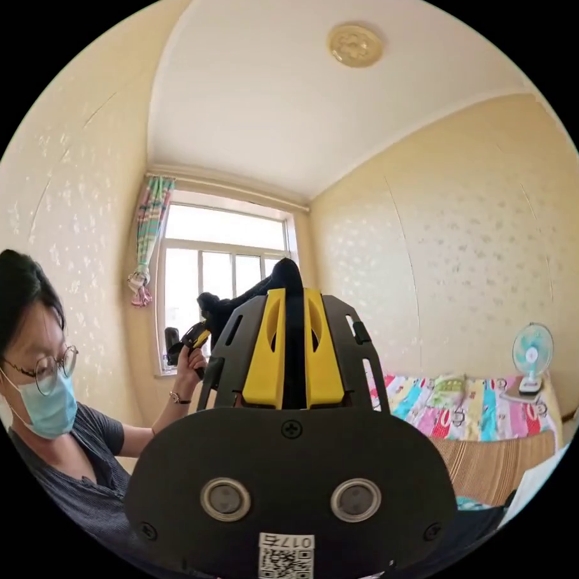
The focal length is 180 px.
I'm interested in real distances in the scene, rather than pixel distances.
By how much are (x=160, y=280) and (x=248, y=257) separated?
1061 mm

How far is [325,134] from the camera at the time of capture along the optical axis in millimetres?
1490

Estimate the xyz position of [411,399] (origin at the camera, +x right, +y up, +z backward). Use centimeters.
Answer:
(94.6, -85.2, -104.6)

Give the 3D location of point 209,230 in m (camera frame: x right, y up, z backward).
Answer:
(-0.991, 0.733, -2.030)

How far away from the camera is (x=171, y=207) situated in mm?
1815

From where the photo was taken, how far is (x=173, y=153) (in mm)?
1465

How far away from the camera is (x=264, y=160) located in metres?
1.841

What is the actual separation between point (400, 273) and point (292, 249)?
4.893 feet

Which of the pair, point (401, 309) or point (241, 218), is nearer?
point (401, 309)

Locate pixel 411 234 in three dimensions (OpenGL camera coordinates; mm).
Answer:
(1182, 544, -1470)

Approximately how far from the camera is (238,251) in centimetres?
213.2

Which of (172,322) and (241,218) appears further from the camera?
(241,218)

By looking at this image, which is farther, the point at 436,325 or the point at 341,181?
the point at 341,181

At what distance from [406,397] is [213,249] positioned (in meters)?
2.422

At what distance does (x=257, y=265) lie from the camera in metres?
2.232

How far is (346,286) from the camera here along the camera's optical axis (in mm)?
2164

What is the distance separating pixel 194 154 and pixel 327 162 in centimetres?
160.6

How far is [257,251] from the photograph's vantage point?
2251 millimetres

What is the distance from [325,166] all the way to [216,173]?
1.374 metres

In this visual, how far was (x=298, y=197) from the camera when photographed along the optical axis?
8.314ft

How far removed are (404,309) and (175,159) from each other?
3030 mm
